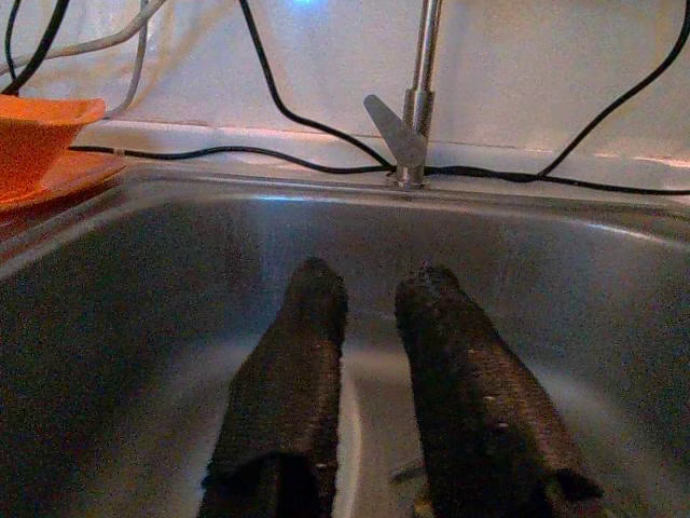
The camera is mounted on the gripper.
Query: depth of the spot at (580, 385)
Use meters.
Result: 0.398 meters
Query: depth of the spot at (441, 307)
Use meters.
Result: 0.081 meters
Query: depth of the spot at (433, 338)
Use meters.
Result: 0.077 meters
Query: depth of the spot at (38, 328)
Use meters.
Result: 0.238 meters
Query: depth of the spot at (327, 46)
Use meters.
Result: 0.424 meters
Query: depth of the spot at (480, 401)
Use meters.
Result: 0.062 meters
